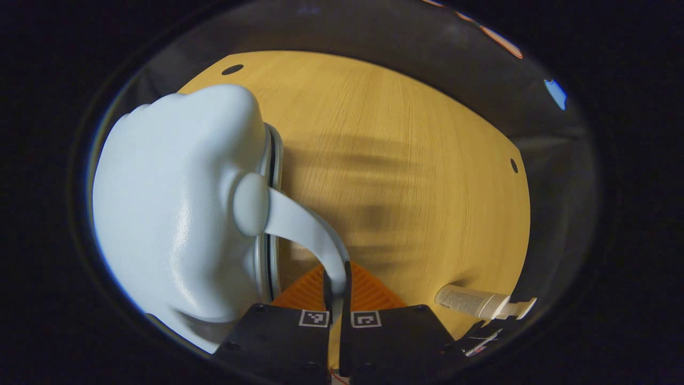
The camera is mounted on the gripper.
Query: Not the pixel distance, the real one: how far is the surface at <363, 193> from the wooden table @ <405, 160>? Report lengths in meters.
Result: 0.090
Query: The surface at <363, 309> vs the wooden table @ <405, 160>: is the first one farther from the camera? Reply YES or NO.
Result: NO
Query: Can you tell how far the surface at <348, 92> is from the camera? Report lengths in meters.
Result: 0.245
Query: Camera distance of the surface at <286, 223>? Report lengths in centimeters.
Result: 10.3
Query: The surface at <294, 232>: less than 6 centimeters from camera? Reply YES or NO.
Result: NO
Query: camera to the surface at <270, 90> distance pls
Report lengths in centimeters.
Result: 21.6
